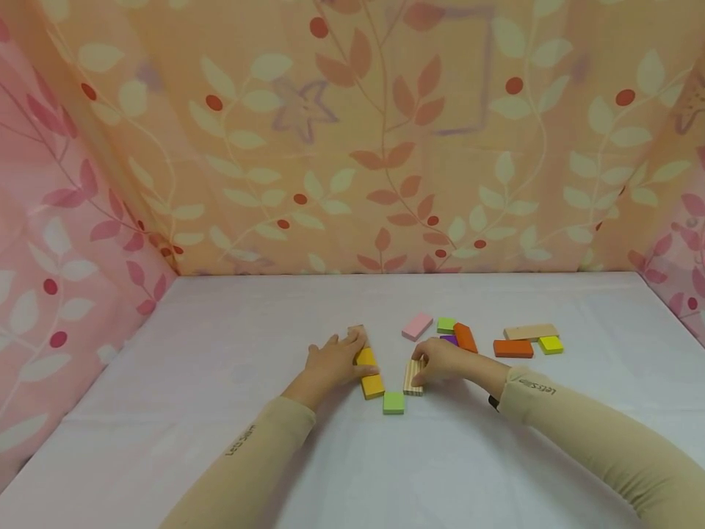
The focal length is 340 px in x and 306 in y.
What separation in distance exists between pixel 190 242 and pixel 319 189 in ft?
0.98

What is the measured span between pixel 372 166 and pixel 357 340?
1.090ft

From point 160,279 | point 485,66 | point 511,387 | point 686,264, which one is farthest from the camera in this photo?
point 160,279

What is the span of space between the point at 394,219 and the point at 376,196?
0.07 metres

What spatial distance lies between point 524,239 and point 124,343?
770 millimetres

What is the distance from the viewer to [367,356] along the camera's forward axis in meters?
0.56

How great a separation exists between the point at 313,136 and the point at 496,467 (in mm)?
586

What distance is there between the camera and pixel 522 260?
0.69m

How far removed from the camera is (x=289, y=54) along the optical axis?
49.0cm

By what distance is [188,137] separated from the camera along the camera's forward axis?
1.935 feet

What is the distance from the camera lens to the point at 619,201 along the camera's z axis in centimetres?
61.2

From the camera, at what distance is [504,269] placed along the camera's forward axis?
2.358 ft

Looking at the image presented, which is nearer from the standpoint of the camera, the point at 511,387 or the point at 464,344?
the point at 511,387

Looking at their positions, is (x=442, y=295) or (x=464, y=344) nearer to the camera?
(x=464, y=344)

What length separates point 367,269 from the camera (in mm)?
765

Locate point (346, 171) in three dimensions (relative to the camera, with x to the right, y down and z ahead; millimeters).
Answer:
(-9, -179, 607)

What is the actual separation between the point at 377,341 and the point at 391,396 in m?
0.11

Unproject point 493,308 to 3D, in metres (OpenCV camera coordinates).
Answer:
(0.269, 0.094, 0.628)

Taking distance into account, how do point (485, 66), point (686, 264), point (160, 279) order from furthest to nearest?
point (160, 279) → point (686, 264) → point (485, 66)

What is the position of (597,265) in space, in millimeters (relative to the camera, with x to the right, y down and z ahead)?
(537, 1, 691)

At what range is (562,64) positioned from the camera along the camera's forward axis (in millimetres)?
438

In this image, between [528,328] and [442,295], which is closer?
[528,328]

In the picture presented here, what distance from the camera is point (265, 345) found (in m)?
0.64
